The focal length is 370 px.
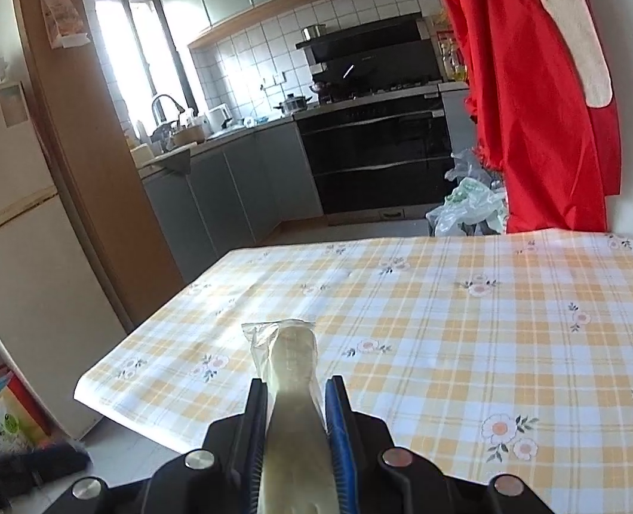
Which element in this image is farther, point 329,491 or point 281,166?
point 281,166

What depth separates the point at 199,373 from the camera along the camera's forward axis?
54.6 centimetres

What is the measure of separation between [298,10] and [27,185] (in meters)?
2.284

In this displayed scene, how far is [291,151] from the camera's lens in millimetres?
2339

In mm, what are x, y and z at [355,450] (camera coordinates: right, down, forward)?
(10, 47, 80)

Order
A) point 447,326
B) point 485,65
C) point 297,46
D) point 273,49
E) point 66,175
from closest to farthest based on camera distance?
point 447,326, point 485,65, point 66,175, point 297,46, point 273,49

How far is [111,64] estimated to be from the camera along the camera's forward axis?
2.045m

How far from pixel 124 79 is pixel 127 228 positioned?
1.573 m

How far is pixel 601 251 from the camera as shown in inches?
21.43

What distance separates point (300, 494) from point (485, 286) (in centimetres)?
54.8

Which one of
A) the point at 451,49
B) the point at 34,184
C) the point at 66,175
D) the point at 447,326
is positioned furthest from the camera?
the point at 451,49

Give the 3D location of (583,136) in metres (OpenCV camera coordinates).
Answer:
(0.485, -0.235, 0.514)

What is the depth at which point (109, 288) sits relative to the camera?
1311mm

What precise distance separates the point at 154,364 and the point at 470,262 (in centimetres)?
61.1

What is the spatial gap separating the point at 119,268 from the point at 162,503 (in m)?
1.459

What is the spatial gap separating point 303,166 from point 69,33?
1648 millimetres

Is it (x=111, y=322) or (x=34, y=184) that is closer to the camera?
(x=34, y=184)

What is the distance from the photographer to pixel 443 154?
6.567ft

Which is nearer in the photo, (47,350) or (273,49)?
(47,350)

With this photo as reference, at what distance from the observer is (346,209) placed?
242.6cm

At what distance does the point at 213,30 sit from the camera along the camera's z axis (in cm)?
236.0

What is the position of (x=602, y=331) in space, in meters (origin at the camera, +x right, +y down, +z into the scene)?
(0.393, 0.087, 0.383)

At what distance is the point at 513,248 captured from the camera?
0.646 metres
